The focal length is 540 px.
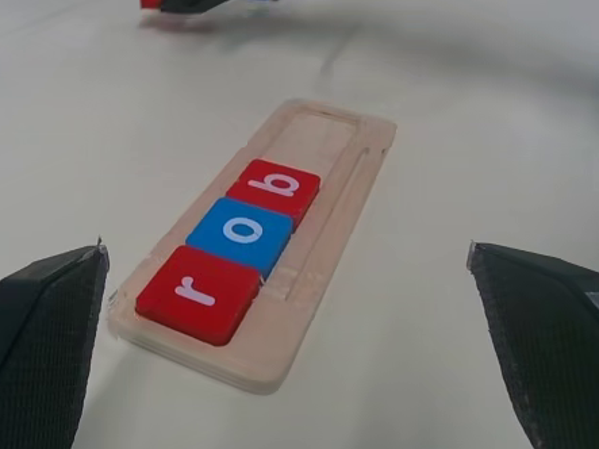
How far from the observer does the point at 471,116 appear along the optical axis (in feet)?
0.990

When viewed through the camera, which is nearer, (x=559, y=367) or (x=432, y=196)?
(x=559, y=367)

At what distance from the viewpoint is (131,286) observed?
17.6 centimetres

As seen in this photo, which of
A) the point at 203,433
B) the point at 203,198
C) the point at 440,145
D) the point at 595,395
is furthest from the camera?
the point at 440,145

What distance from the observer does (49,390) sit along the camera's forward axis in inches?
2.84

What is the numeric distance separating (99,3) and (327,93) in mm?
209

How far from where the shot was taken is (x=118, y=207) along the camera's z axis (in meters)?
0.212

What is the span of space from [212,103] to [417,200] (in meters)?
0.122

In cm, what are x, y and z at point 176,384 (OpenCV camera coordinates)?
(-3.5, 4.6, 15.4)

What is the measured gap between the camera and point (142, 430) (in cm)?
14.2

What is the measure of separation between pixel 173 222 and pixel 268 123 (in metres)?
0.087

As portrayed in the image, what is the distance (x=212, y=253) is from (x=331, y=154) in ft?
0.310

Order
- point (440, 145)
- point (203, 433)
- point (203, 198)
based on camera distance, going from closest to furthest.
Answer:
point (203, 433) < point (203, 198) < point (440, 145)

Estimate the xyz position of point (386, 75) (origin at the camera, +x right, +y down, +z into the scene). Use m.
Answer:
(0.052, -0.091, 0.332)

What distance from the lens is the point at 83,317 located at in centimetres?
8.8

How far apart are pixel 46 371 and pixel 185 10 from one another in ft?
1.060

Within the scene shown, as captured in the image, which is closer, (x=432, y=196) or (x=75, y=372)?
(x=75, y=372)

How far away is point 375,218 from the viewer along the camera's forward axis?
224mm

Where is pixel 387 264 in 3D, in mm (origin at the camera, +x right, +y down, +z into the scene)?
(32, 15, 203)

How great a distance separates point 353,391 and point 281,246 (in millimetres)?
56

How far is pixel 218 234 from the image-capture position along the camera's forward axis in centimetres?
18.9

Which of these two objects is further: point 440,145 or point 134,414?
point 440,145

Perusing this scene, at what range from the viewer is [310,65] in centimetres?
33.3
